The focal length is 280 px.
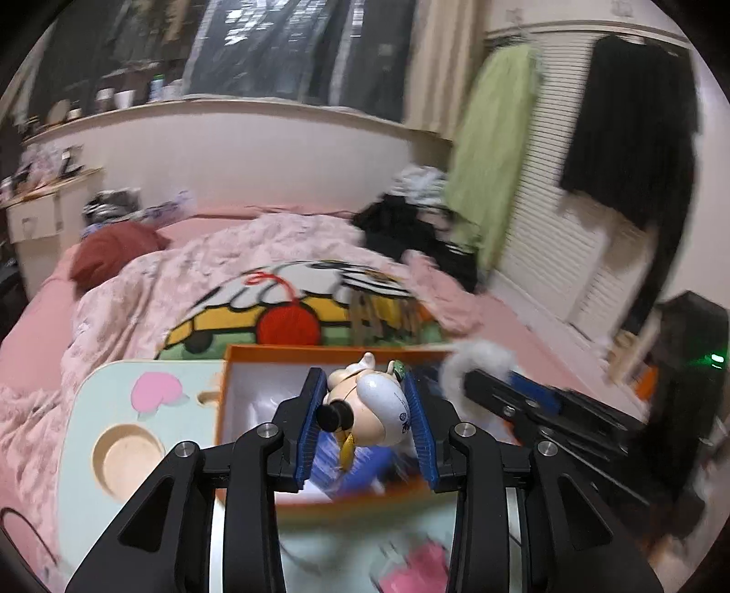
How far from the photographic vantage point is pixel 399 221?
3.936 ft

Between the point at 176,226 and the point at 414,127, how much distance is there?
121.8 centimetres

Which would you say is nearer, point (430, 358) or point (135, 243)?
point (430, 358)

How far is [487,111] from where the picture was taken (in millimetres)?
891

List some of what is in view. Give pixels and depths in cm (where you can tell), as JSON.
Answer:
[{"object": "small white-capped figurine keychain", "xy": [378, 410], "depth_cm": 10.6}, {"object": "orange box", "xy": [273, 351], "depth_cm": 21.5}, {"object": "pale green table", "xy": [105, 388]}]

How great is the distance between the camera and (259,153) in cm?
111.8

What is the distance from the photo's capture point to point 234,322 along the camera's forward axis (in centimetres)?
27.4

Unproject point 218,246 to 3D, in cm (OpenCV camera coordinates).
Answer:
(-43.3, -19.1, 73.9)

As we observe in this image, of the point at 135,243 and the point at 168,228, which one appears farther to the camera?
the point at 168,228

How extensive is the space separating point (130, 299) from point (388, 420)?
0.690m

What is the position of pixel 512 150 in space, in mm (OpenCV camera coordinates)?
(597, -643, 879)

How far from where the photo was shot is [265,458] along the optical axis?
6.7 centimetres

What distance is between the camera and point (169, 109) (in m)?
0.810

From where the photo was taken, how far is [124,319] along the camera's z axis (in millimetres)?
450

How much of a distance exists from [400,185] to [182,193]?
1097 millimetres

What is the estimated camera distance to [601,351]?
71.3 centimetres

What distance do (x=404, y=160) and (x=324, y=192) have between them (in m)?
0.481

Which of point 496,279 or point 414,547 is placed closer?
point 414,547
